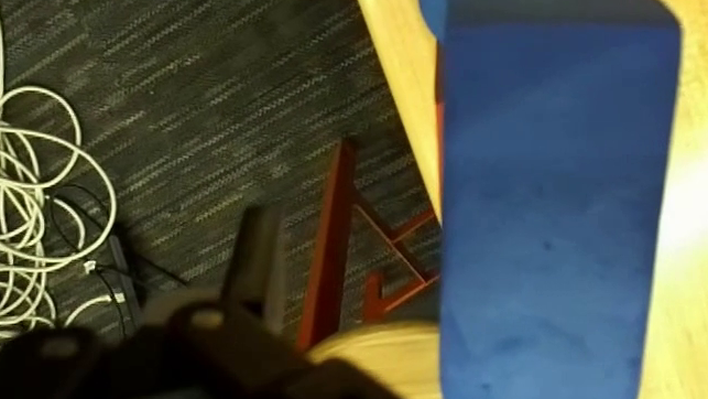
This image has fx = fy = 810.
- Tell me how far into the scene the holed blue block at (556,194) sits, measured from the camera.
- 13.6 cm.
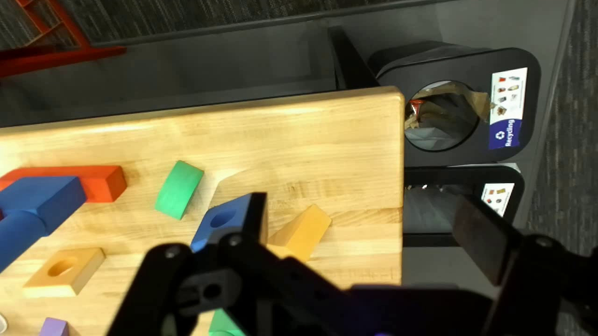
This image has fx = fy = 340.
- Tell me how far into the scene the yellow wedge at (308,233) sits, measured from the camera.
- 45.6 cm.
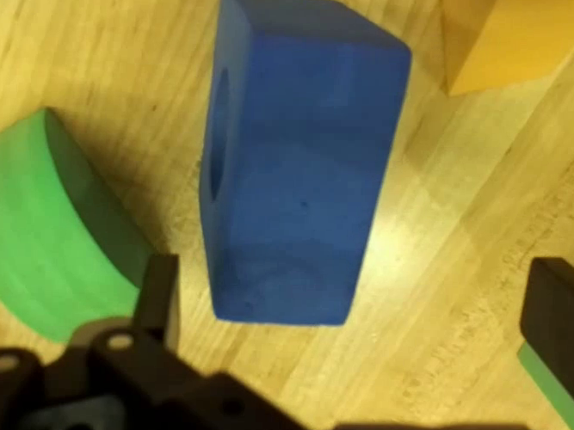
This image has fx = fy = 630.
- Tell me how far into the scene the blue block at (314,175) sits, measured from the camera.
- 14.7 cm.
